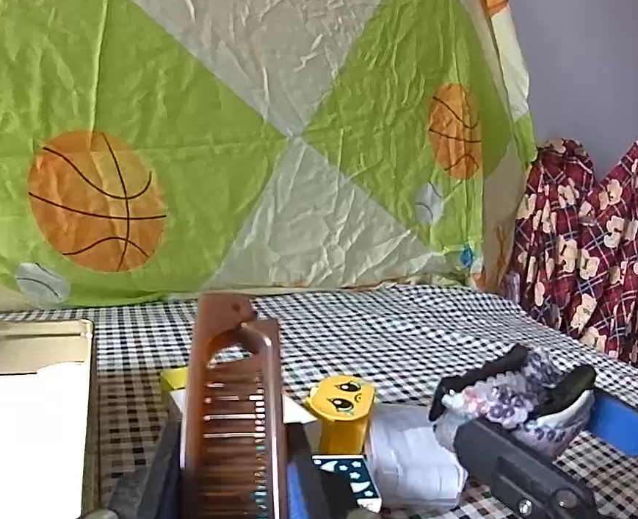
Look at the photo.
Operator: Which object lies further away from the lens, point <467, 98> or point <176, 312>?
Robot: point <467, 98>
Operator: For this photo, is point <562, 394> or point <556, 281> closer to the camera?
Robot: point <562, 394>
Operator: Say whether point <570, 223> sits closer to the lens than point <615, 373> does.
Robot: no
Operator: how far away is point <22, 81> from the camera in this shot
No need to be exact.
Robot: 36 centimetres
